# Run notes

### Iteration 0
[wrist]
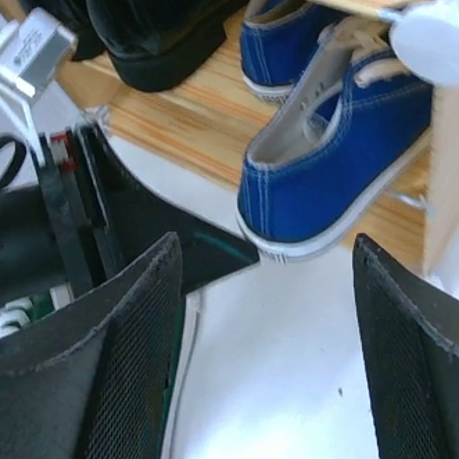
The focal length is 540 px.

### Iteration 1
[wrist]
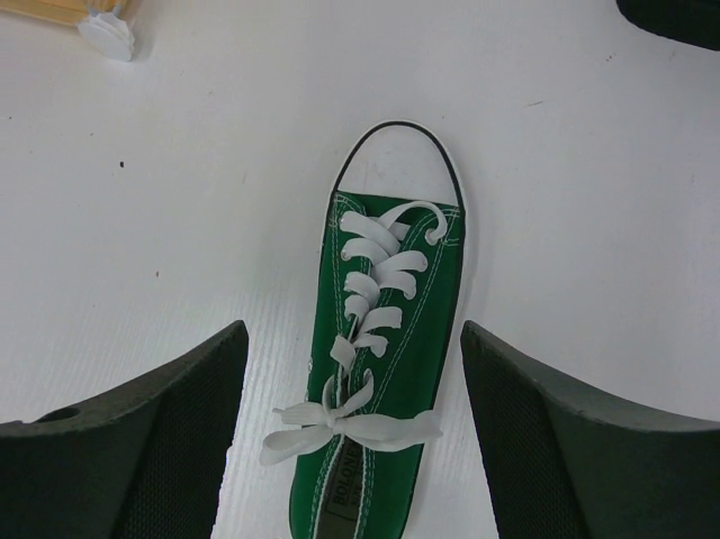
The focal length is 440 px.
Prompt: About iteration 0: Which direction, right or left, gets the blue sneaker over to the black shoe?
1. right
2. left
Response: 2.

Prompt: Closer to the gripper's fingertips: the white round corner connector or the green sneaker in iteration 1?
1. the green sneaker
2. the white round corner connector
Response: 1.

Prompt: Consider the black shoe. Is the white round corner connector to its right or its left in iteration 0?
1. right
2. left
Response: 1.

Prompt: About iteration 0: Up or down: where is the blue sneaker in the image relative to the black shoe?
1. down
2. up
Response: 1.

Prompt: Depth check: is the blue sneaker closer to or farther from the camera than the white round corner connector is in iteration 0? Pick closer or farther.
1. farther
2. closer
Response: 1.

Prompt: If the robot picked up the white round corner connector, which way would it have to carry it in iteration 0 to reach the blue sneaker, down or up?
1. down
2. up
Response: 1.

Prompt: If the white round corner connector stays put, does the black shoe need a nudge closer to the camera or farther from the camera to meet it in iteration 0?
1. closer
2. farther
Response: 1.

